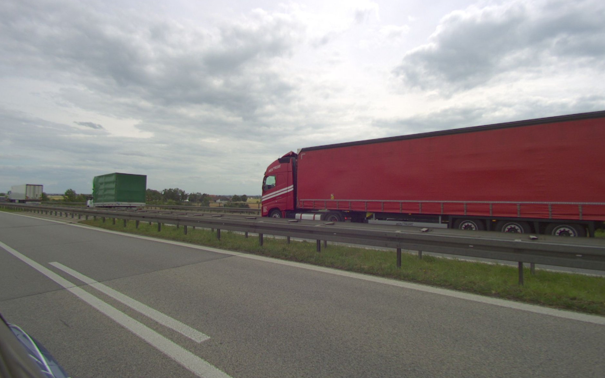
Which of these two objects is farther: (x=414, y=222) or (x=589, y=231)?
(x=414, y=222)

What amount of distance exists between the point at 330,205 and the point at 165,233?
8.21 metres

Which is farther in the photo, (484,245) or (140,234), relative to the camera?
(140,234)

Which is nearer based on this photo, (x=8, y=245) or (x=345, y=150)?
(x=8, y=245)

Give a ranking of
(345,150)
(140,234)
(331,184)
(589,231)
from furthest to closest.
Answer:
(331,184) → (345,150) → (140,234) → (589,231)

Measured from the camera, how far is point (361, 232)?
6.57m

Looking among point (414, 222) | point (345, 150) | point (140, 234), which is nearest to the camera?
point (414, 222)

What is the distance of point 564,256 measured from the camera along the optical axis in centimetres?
454

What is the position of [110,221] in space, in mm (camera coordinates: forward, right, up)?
(16758, -10113, -1665)

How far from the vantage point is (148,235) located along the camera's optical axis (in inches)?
451

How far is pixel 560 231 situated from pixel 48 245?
12.6m

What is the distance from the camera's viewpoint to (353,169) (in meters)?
14.4

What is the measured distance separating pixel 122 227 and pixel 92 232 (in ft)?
5.65

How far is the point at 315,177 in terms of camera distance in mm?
15902

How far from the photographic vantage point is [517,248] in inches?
192

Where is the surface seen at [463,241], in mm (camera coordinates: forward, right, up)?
(5384, 2647, -843)

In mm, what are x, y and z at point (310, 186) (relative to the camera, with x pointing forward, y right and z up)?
(16024, 400, 105)

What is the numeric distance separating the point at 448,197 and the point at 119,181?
861 inches

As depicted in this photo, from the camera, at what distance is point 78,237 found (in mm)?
10927

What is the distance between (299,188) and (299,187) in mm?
92

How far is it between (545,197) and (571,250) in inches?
264

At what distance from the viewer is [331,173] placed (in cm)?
1520

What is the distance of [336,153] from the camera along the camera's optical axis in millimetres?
15056
